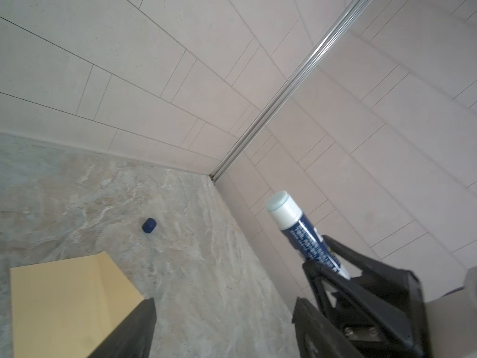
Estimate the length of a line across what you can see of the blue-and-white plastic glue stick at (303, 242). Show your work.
Real span ≈ 2.3 cm
Edge pixels: (295, 248), (317, 232)
Span in the image = √((317 - 295)² + (248 - 232)²) = 27 px
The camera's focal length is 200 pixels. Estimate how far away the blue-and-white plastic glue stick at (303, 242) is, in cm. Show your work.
Depth = focal length · real span / span in the image = 200 · 2.3 / 27 = 17.0 cm
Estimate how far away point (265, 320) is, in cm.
55.9
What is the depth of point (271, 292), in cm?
65.6
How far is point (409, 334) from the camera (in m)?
0.150
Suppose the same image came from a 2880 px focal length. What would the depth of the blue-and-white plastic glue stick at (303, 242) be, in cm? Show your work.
Depth = focal length · real span / span in the image = 2880 · 2.3 / 27 = 245.3 cm
